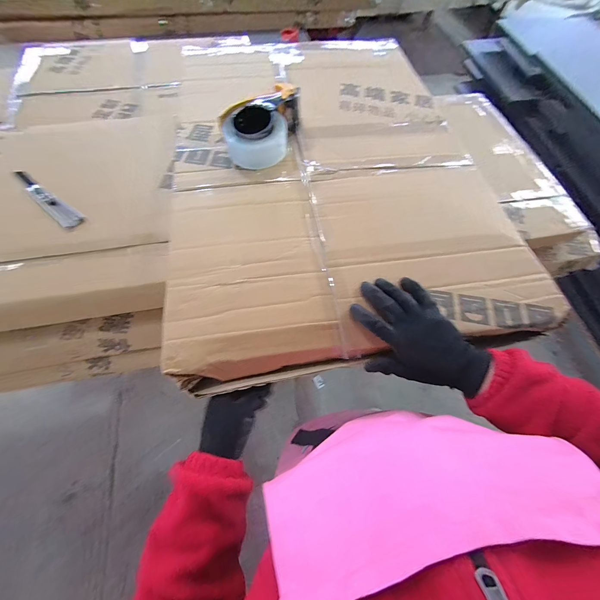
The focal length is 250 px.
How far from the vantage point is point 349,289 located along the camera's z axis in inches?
14.53

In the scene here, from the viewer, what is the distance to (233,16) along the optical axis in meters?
1.324

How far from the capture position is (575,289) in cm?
117.0

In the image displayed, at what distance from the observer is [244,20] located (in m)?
1.337

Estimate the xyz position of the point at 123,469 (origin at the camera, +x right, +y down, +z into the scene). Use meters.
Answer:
(-0.803, 0.770, 1.155)

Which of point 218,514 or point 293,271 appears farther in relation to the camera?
point 293,271

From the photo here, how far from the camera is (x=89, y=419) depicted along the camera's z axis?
1.239 m

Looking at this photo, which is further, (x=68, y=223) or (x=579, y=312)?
(x=579, y=312)

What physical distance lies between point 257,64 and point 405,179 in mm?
508

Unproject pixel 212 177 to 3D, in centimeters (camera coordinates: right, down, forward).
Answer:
(-16.0, -22.3, 46.2)

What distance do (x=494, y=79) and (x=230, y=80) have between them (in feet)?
5.219

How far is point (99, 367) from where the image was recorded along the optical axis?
1.871 feet

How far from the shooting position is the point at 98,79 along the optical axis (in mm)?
911

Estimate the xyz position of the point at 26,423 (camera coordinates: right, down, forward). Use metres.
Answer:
(-1.297, 0.585, 1.206)

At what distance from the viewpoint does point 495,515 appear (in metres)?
0.155

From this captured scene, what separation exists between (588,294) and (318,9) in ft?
6.190

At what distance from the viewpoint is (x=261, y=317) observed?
353 millimetres

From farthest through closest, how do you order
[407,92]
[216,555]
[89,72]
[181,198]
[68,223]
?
[89,72] → [407,92] → [68,223] → [181,198] → [216,555]

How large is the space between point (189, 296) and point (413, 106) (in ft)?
2.123

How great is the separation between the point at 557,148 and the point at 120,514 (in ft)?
8.433

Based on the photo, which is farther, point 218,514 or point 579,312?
point 579,312

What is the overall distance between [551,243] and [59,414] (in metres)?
2.013

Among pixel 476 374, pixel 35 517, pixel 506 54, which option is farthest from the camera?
pixel 506 54
